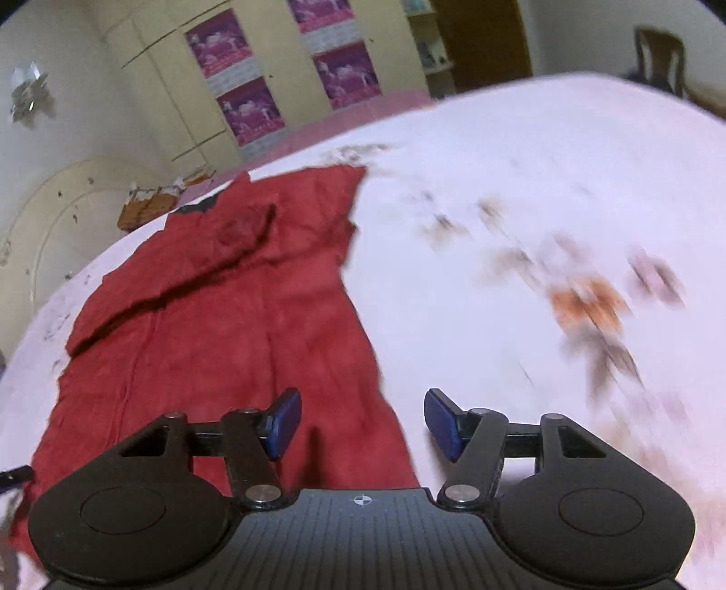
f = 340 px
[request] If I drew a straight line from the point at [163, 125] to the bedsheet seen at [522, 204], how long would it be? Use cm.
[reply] The estimated distance from the bedsheet seen at [522, 204] to the point at [163, 125] is 278.8 cm.
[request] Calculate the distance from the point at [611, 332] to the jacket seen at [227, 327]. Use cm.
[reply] The distance of the point at [611, 332] from the jacket seen at [227, 327] is about 30.4 cm.
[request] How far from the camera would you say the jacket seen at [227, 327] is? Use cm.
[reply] The jacket seen at [227, 327] sits 28.7 cm from the camera.
